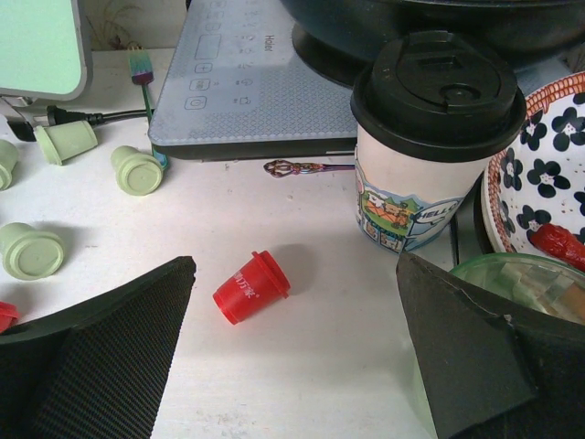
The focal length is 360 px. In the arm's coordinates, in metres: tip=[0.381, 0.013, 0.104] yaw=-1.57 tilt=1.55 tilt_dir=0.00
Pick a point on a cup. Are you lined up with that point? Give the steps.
Cup: pixel (259, 283)
Where the gripper would land, going straight down: (294, 346)
Error right in the picture ≈ -0.020 m
Error up in the picture ≈ 0.029 m
Picture right, in the arm's axes = (cos(yaw), sin(yaw)) = (cos(-1.57), sin(-1.57)) = (0.001, -1.000)
Picture up, in the arm's axes = (-sin(yaw), cos(yaw)) = (1.000, 0.001)
Move = error right × picture right + error up × picture up = -0.020 × (0.001, -1.000) + 0.029 × (1.000, 0.001) = (0.029, 0.020) m
Target = tip + move = (0.381, 0.013) + (0.029, 0.020) = (0.410, 0.033) m
Length of the move = √(0.029² + 0.020²) = 0.035 m
Lined up (within 0.02 m)? 0.035 ≥ 0.02, so no
